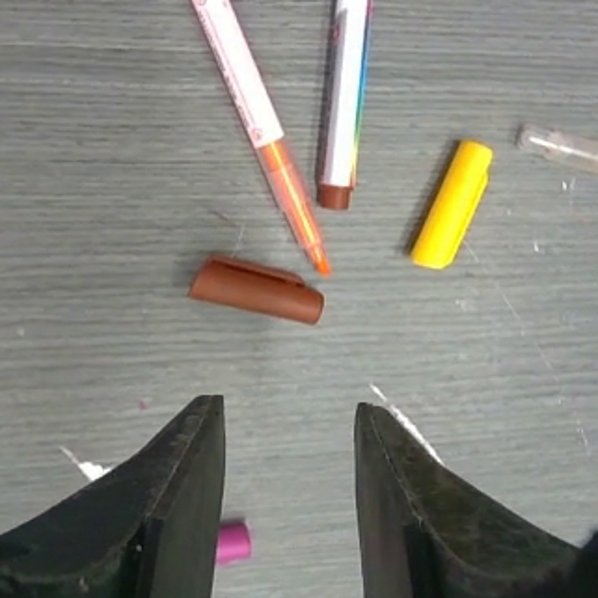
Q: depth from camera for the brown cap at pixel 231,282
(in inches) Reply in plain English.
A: The brown cap at pixel 231,282 has a depth from the camera of 8.8 in.
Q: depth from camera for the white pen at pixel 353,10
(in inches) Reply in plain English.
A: The white pen at pixel 353,10 has a depth from the camera of 8.3 in.
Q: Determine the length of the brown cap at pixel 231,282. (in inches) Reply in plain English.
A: Physically, the brown cap at pixel 231,282 is about 1.6 in in length.
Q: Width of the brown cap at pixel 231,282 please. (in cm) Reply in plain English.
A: Measured across, the brown cap at pixel 231,282 comes to 1.4 cm.
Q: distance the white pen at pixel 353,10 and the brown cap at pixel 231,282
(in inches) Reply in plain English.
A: Straight-line distance, the white pen at pixel 353,10 to the brown cap at pixel 231,282: 3.4 in.
